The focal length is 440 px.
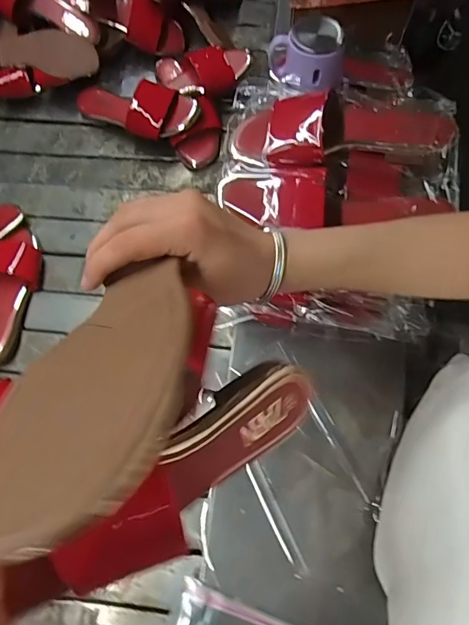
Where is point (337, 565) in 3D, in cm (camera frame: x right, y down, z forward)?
(12.4, 30.3, 52.7)

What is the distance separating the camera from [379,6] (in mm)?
728

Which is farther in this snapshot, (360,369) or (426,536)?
(360,369)

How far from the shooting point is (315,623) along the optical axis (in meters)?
0.500

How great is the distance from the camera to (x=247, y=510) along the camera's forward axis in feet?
1.786

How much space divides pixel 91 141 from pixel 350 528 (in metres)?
0.758

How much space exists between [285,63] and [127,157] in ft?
1.209

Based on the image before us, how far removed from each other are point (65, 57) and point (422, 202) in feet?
2.243

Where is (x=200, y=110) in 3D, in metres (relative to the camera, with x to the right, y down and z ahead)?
(-0.058, -0.344, 0.746)

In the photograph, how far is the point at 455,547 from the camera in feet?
0.948

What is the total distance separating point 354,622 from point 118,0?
3.488 ft

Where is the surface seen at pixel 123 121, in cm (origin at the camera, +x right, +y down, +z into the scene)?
(-19.5, -33.4, 76.8)

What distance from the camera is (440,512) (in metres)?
0.320

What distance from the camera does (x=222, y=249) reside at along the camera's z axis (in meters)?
0.263

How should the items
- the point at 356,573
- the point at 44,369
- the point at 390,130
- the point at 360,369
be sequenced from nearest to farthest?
the point at 44,369 < the point at 390,130 < the point at 356,573 < the point at 360,369

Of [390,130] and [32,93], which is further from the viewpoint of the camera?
[32,93]

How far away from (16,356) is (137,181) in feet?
1.151

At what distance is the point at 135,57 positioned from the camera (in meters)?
0.858

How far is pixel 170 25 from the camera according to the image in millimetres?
862

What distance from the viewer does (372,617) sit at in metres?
0.503

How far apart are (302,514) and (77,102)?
780 mm

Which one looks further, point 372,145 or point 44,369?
point 372,145

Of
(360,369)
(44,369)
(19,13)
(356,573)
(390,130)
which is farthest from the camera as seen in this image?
(19,13)
